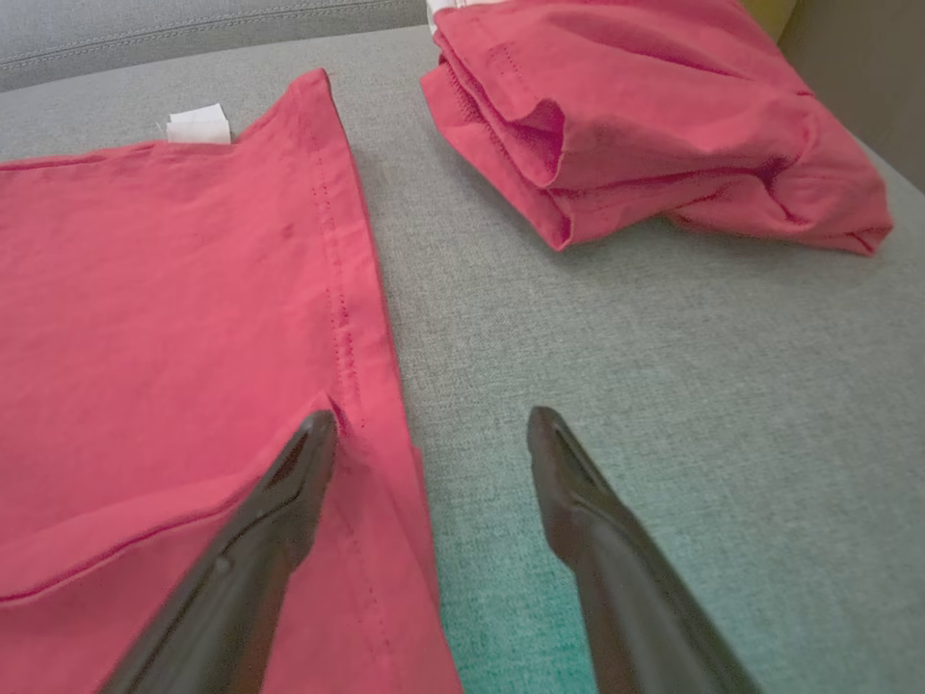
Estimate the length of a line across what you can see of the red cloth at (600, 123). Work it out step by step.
Real size ≈ 14.8 cm
Edge pixels: (436, 121), (841, 127)
Apparent size = √((841 - 436)² + (127 - 121)²) = 405 px
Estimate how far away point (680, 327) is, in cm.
15.8
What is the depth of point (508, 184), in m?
0.172
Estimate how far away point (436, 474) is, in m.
0.133
